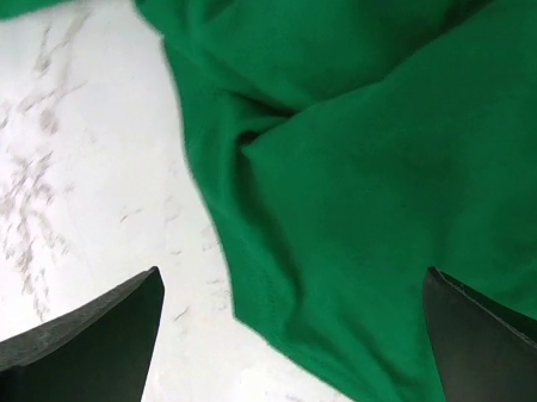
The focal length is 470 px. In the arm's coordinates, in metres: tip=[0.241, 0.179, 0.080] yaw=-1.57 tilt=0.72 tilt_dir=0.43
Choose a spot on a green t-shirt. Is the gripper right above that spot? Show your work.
Green t-shirt: pixel (450, 100)
Spot straight below the gripper: (332, 242)
Offset right in the image ≈ 0.043 m
Offset up in the image ≈ 0.057 m
Image right, in the arm's axes = (cos(yaw), sin(yaw)) = (cos(-1.57), sin(-1.57)) = (0.001, -1.000)
Image up, in the arm's axes = (-sin(yaw), cos(yaw)) = (1.000, 0.001)
Move = offset right · image right + offset up · image up = 0.043 · (0.001, -1.000) + 0.057 · (1.000, 0.001) = (0.057, -0.043) m
Target = tip + move = (0.241, 0.179) + (0.057, -0.043) = (0.298, 0.136) m
Length of the move = √(0.057² + (-0.043)²) = 0.071 m
Lined up (within 0.02 m)? 0.071 ≥ 0.02, so no
